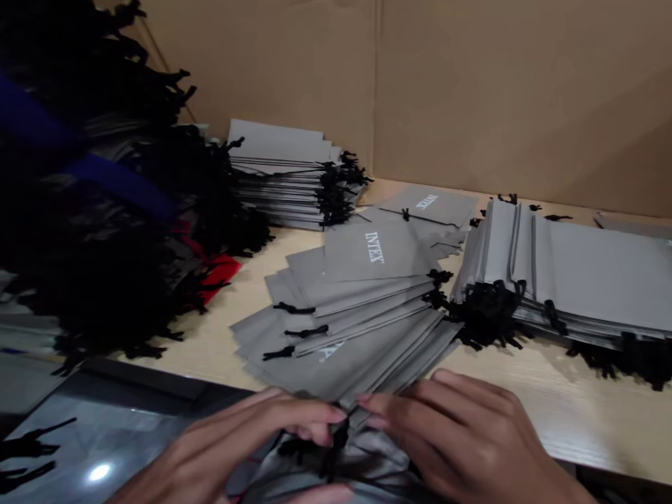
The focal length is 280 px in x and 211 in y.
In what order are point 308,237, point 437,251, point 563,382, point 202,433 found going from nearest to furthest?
point 202,433 < point 563,382 < point 437,251 < point 308,237

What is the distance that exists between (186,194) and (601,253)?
0.483 meters

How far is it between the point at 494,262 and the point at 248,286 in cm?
32.0

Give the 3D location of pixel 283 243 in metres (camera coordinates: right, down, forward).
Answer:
(-0.080, -0.020, 0.490)

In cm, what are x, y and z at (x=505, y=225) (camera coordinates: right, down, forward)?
(19.4, -4.0, 28.4)

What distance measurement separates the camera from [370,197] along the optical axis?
593 millimetres

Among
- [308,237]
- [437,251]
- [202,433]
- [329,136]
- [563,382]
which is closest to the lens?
[202,433]

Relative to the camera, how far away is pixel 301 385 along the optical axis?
0.930 ft

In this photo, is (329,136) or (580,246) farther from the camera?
(329,136)

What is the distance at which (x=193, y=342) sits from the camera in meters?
0.352

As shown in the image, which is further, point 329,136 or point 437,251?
point 329,136

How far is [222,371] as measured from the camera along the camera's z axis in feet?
1.051

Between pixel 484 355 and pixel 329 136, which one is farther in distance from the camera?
pixel 329 136

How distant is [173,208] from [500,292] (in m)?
0.361

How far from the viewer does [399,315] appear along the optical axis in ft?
1.072

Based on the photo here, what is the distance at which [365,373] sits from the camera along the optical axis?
255mm

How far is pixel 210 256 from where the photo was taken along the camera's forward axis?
417 mm

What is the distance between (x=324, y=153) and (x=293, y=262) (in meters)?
0.316

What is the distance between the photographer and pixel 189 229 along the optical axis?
37.8 cm

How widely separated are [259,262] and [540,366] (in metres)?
0.410

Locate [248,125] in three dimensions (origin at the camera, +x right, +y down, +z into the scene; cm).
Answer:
(-16.0, -32.7, 58.0)

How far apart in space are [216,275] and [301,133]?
0.409 meters

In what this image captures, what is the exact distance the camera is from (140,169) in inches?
12.08
